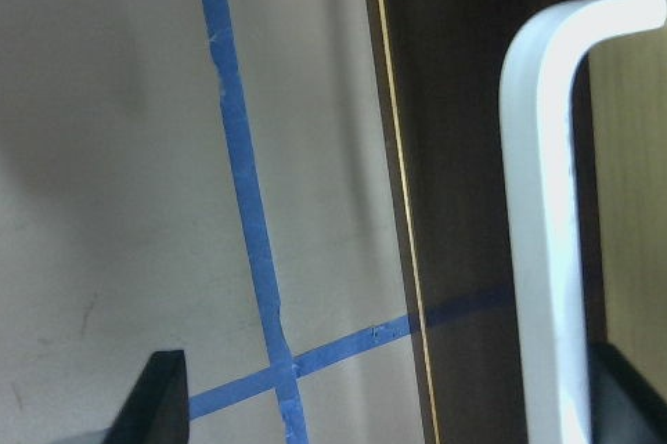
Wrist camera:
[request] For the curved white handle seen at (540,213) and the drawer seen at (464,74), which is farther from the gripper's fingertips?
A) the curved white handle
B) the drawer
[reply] B
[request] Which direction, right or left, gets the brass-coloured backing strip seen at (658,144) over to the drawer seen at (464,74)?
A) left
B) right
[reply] A
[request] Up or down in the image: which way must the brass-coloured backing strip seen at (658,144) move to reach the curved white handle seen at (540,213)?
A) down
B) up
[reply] A
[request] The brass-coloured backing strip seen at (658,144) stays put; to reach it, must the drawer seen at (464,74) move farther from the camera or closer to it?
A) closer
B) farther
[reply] A
